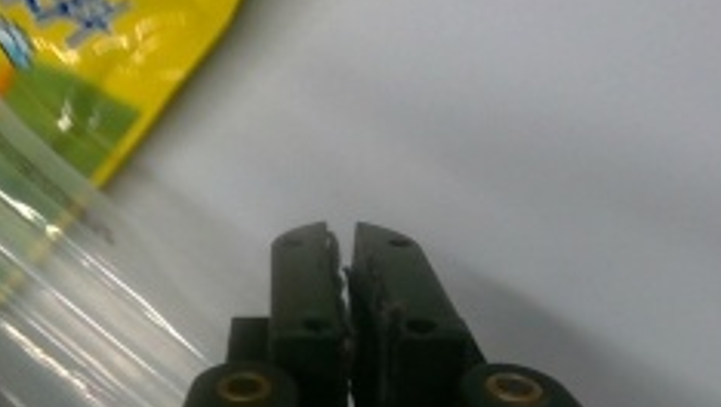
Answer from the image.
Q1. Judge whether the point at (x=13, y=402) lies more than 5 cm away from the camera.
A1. yes

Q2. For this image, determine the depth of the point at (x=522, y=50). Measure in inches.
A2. It's 6.6 in away.

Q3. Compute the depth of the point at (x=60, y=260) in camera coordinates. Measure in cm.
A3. Looks like 14.7 cm.

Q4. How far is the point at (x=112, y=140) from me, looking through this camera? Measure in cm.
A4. I'd estimate 14.7 cm.

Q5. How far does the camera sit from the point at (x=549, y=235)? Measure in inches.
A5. Its depth is about 5.7 in.

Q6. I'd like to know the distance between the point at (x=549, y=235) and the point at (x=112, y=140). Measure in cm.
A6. 9.7 cm or so.

